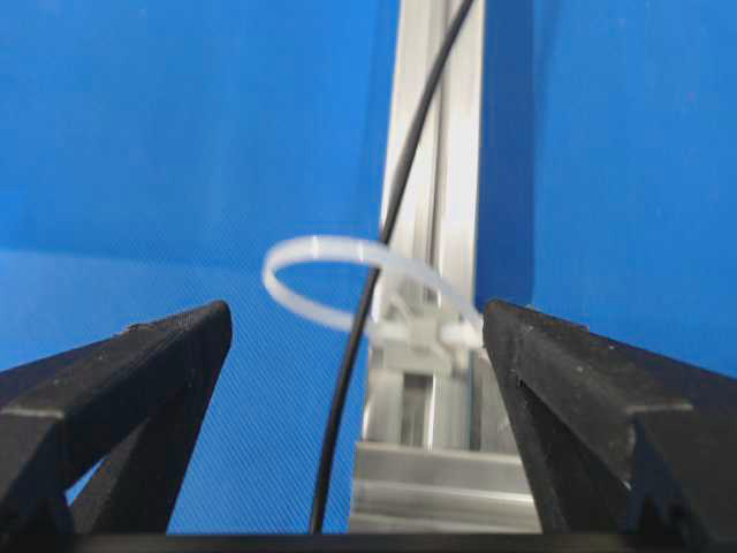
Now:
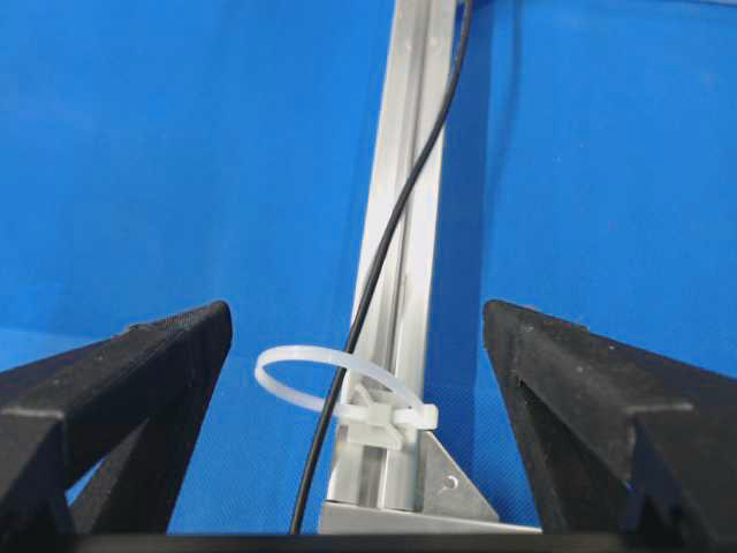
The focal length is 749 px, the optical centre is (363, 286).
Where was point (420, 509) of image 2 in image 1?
[478, 447]
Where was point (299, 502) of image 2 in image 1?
[326, 443]
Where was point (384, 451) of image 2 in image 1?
[429, 378]
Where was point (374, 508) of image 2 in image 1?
[420, 448]
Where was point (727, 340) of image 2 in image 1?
out of view
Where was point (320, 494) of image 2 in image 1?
[353, 435]
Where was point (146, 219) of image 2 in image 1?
[126, 113]
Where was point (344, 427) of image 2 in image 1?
[379, 351]
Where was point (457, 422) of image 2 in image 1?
hidden
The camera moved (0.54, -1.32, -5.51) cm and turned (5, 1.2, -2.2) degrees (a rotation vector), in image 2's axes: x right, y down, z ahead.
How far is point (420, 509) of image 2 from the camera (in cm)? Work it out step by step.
Same point in image 1: (478, 447)
Lens distortion: small
With the camera's turn undone = (478, 447) rotated by (-5, -1.2, 2.2) degrees = (457, 520)
Shift in x = 457 - 420 = 37 px
Pixels from centre = 457 - 363 = 94 px
Depth = (focal length · move right - pixels from centre · move ahead) / shift = (749 · 0.54 - 94 · (-5.51)) / 37 = (404.46 - (-517.94)) / 37 = 922.4 / 37 = 24.9 cm
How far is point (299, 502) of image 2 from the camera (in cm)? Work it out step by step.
Same point in image 1: (326, 443)
Lens distortion: small
With the camera's turn undone = (326, 443) rotated by (-5, -1.2, 2.2) degrees = (302, 511)
Shift in y = 511 - 502 = 9 px, too small to triangulate
Depth ≈ 27.5 cm
